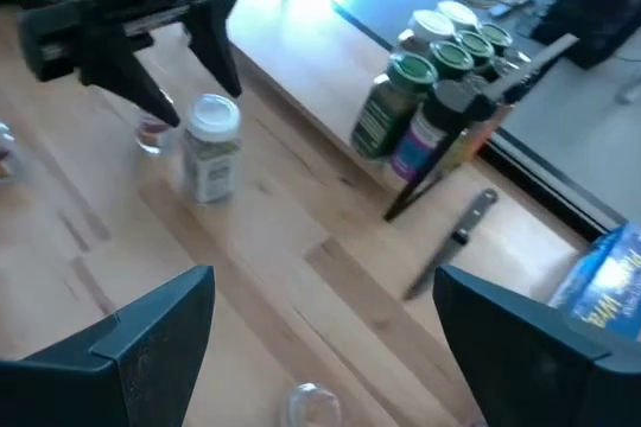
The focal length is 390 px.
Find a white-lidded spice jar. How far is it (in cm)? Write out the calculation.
Location: (213, 132)
Opposite edges: (185, 147), (238, 152)
Apparent size = √((238 − 185)² + (152 − 147)²) = 53 px
True size ≈ 4.6 cm
Distance = focal length × true size ÷ apparent size = 390 × 4.6 ÷ 53 = 33.8 cm
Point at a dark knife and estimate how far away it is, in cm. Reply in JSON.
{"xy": [457, 239], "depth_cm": 43.4}
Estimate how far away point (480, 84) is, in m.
0.354
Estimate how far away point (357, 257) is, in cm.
40.1
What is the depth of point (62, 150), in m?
0.399
